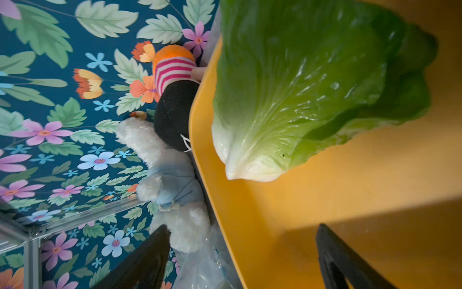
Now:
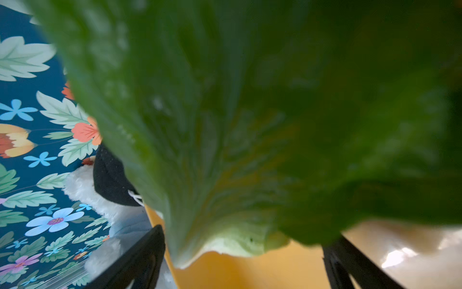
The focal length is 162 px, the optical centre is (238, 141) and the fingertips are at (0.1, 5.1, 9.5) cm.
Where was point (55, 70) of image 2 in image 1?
[132, 34]
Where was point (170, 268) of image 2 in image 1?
[209, 190]
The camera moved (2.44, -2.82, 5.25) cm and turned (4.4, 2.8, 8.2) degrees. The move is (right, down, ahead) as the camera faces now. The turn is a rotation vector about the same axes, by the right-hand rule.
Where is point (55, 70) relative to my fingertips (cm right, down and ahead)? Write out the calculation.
In image 1: (132, 34)
Lens distortion: small
With the camera's turn undone = (132, 34) rotated by (-4.4, -2.8, -8.2) degrees = (112, 64)
Disparity in x = 112 - 55 = 57 px
Pixels from centre = 112 - 238 = -126 px
Depth = (focal length * move right - pixels from centre * move ahead) / disparity = (162 * 2.44 - (-126) * 5.25) / 57 = (395.28 - (-661.5)) / 57 = 1056.78 / 57 = 18.5 cm
Right of the camera ≈ -21.0 cm
Down from the camera ≈ -7.6 cm
Offset = (right, down, depth) - fingertips = (-21.0, -7.6, 18.5) - (0.1, 5.1, 9.5) = (-21.1, -12.7, 9.0) cm
Between the fingers? no
